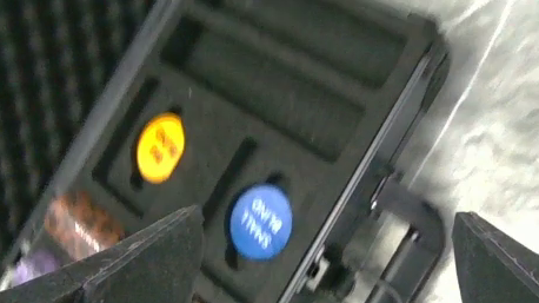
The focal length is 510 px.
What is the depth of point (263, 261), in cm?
32.9
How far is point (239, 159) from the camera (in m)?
0.343
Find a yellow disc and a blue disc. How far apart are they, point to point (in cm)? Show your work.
Yellow disc: at (161, 139), depth: about 38.5 cm
Blue disc: at (261, 211), depth: about 33.9 cm
Difference across the image: about 9.7 cm
Depth difference = 38.5 - 33.9 = 4.6 cm
Total distance = sqrt(difference across the image^2 + depth difference^2) = sqrt(9.7^2 + 4.6^2) = 10.7 cm
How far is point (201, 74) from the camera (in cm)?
38.7
